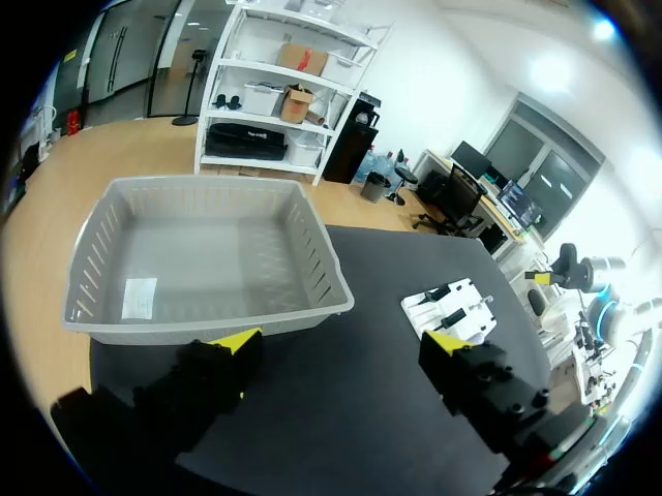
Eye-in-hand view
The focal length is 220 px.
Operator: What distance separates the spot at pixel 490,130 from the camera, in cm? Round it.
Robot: About 243 cm.
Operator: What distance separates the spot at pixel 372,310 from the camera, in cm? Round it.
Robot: About 33 cm.
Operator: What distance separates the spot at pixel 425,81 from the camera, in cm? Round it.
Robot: About 178 cm.
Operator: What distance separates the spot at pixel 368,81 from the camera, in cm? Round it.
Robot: About 169 cm.
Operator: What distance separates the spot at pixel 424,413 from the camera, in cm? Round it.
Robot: About 24 cm.
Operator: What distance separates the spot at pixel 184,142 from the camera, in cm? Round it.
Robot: About 171 cm.
